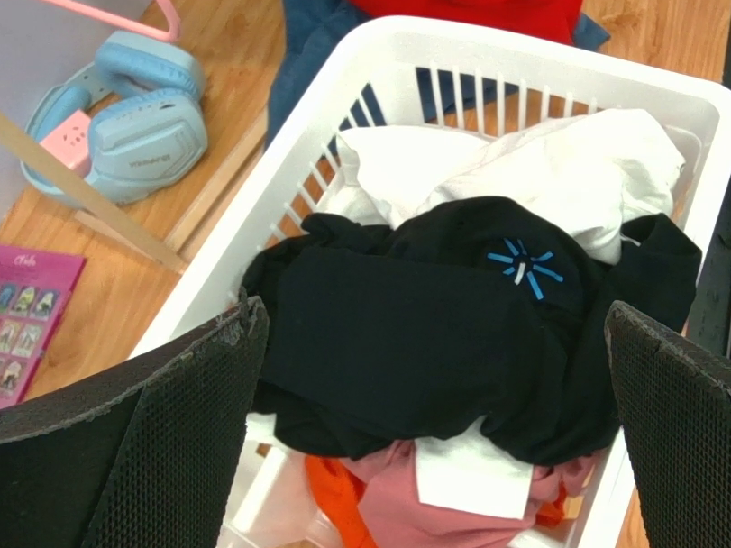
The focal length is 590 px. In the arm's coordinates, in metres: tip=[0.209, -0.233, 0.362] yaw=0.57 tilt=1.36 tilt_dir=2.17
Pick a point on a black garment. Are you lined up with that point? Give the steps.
Black garment: at (422, 360)
Going straight down, the gripper lands at: (496, 449)
Gap right in the picture ≈ -0.038 m
Gap up in the picture ≈ 0.043 m
Picture right, in the arm's axes = (cos(yaw), sin(yaw)) = (cos(0.57), sin(0.57)) = (0.842, 0.540)
Picture up, in the arm's axes = (-sin(yaw), cos(yaw)) = (-0.540, 0.842)
Move = gap right × picture right + gap up × picture up = -0.038 × (0.842, 0.540) + 0.043 × (-0.540, 0.842) = (-0.055, 0.016) m
Target = tip + move = (0.209, -0.233) + (-0.055, 0.016) = (0.154, -0.217) m
Length of the move = √((-0.055)² + 0.016²) = 0.057 m
Lined up (within 0.02 m)? 0.057 ≥ 0.02, so no
